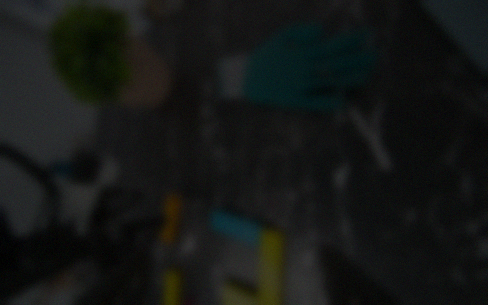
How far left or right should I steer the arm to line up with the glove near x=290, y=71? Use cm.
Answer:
7.2 cm right
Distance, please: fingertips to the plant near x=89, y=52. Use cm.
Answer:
32.8 cm
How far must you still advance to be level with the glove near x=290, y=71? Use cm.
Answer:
19.5 cm
